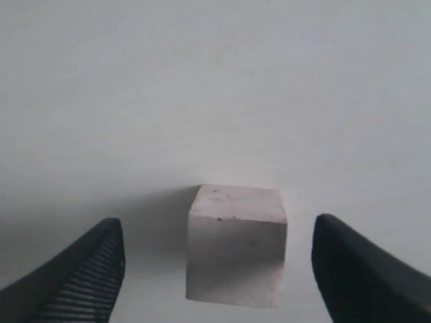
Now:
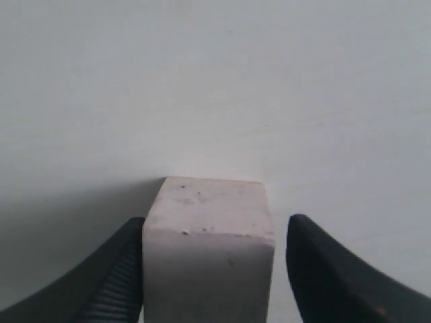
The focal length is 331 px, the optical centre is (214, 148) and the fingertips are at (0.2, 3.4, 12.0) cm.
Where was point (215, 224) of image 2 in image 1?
[242, 214]
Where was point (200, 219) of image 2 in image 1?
[230, 211]
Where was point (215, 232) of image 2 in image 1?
[242, 219]
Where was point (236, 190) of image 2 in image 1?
[257, 194]
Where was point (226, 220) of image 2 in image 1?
[250, 212]
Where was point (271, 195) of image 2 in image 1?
[285, 199]
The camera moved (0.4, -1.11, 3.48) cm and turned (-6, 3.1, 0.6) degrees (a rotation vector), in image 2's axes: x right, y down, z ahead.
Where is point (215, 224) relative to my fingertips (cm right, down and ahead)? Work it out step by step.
Same point in image 1: (242, 214)
Lens distortion: small
Without the rotation = (242, 214) rotated by (6, -3.1, -0.6) degrees = (224, 178)
Parallax in y = 178 - 224 = -46 px
Pixels from centre = 178 - 148 = 30 px
Depth = (focal length * move down - pixels from centre * move ahead) / parallax = (331 * (-1.11) - 30 * 3.48) / (-46) = (-367.41 - 104.4) / (-46) = -471.81 / (-46) = 10.3 cm
Right of the camera = (x - centre x) * depth / focal length = (215 - 214) * 10.3 / 331 = 0.0 cm
Down from the camera = (y - centre y) * depth / focal length = (224 - 148) * 10.3 / 331 = 2.4 cm
Offset = (right, down, depth) - fingertips = (0.0, 2.4, 10.3) - (0.2, 3.4, 12.0) = (-0.2, -1.0, -1.7) cm
Between the fingers? maybe
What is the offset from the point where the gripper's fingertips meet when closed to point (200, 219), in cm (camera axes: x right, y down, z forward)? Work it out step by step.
Same point in image 1: (230, 211)
Lens distortion: small
Without the rotation = (230, 211) rotated by (6, -3.1, -0.6) degrees = (212, 176)
Parallax in y = 176 - 219 = -43 px
Pixels from centre = 176 - 148 = 28 px
Depth = (focal length * move down - pixels from centre * move ahead) / parallax = (331 * (-1.11) - 28 * 3.48) / (-43) = (-367.41 - 97.44) / (-43) = -464.85 / (-43) = 10.8 cm
Right of the camera = (x - centre x) * depth / focal length = (200 - 214) * 10.8 / 331 = -0.5 cm
Down from the camera = (y - centre y) * depth / focal length = (219 - 148) * 10.8 / 331 = 2.3 cm
Offset = (right, down, depth) - fingertips = (-0.5, 2.3, 10.8) - (0.2, 3.4, 12.0) = (-0.7, -1.1, -1.2) cm
Between the fingers? maybe
